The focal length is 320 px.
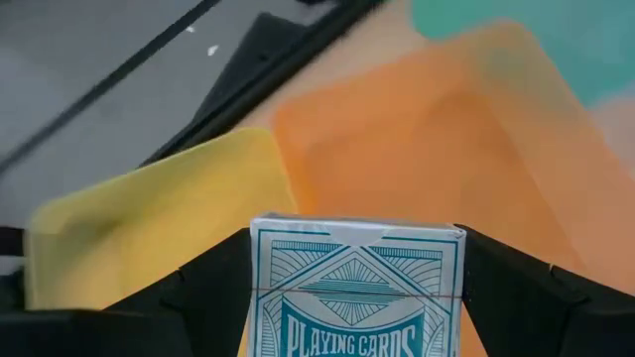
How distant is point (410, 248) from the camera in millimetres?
84

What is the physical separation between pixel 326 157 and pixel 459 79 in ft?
0.424

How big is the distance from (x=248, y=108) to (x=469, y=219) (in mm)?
212

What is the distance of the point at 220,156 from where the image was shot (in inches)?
9.22

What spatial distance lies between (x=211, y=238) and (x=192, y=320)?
0.212m

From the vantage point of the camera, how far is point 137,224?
27.3 centimetres

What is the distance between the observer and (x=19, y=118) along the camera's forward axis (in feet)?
4.232

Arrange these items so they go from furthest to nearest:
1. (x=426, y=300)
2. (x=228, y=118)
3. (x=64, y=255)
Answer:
(x=228, y=118) → (x=64, y=255) → (x=426, y=300)

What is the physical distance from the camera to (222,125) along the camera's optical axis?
291 millimetres

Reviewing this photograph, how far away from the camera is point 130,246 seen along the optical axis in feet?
0.882

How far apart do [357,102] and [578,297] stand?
23.6 cm

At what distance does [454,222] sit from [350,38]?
192 millimetres

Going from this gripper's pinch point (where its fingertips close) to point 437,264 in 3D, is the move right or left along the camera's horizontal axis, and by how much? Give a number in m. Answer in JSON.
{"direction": "right", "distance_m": 0.020}

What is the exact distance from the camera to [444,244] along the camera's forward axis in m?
0.084

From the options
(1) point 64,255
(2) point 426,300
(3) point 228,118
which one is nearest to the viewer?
(2) point 426,300

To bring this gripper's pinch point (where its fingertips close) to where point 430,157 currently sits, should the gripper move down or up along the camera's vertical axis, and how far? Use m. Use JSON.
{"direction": "up", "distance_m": 0.040}

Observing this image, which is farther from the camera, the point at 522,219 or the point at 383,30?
the point at 383,30

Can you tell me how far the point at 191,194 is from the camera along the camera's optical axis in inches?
10.57

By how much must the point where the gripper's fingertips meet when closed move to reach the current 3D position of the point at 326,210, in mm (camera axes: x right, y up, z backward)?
(-5, -5, -156)

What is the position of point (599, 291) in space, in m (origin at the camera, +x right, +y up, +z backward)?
(0.055, -0.021, -0.062)

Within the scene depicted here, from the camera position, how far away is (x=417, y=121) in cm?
27.5

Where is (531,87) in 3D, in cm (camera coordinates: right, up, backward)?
(16.9, 7.5, -25.5)

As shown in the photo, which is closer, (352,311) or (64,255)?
(352,311)

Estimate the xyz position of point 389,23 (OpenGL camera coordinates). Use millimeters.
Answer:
(65, 150, -302)

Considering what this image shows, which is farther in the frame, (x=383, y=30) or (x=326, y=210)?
(x=383, y=30)

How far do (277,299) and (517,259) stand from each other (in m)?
0.062

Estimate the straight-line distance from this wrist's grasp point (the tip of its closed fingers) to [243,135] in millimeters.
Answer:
139
